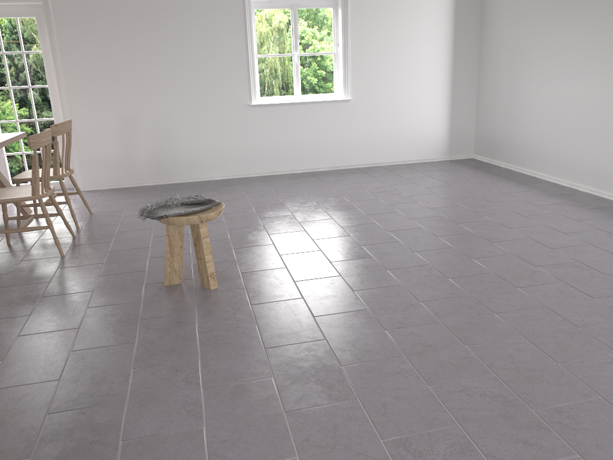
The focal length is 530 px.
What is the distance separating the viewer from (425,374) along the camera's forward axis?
2.27 m

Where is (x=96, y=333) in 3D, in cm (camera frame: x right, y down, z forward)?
(-109, 53, 275)

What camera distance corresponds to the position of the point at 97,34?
567 cm

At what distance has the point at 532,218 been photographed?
4359 millimetres

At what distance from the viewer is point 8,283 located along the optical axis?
346 cm

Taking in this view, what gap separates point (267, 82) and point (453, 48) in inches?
93.0

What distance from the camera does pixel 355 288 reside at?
3.16 meters

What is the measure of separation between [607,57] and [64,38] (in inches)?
210

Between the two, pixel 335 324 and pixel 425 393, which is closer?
pixel 425 393

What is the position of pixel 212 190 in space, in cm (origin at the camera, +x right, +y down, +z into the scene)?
(-103, -43, 583)

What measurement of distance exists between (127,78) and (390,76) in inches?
122

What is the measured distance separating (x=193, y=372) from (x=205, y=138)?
4.29 metres

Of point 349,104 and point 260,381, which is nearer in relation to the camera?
point 260,381

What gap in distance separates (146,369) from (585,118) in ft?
15.2

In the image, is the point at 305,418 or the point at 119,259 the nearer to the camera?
the point at 305,418

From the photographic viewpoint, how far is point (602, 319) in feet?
8.78

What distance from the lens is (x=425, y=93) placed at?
6695 mm

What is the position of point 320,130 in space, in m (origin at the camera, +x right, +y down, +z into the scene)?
(0.17, -1.22, 6.52)

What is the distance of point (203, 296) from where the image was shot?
10.3ft

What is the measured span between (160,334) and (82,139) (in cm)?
398

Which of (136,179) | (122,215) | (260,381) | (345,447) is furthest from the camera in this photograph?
(136,179)

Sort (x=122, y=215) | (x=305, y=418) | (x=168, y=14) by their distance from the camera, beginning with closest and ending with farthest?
(x=305, y=418) → (x=122, y=215) → (x=168, y=14)

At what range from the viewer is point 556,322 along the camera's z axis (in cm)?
266
